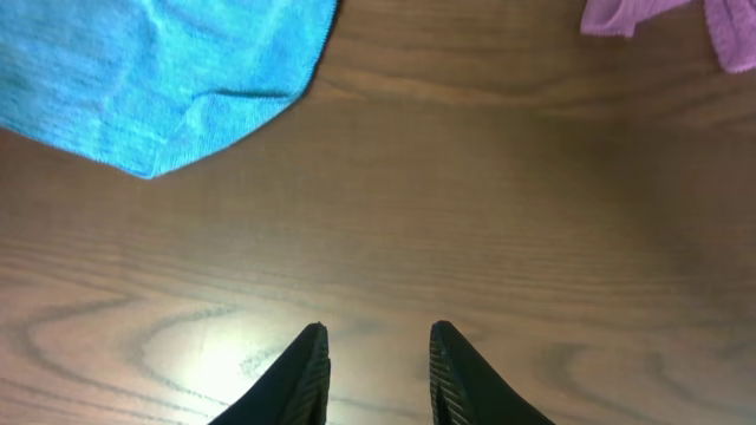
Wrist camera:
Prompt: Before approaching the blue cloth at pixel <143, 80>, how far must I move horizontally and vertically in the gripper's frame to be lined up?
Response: Left 19.5 cm / up 3.8 cm.

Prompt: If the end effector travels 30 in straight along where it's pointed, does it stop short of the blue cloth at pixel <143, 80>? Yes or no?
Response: No.

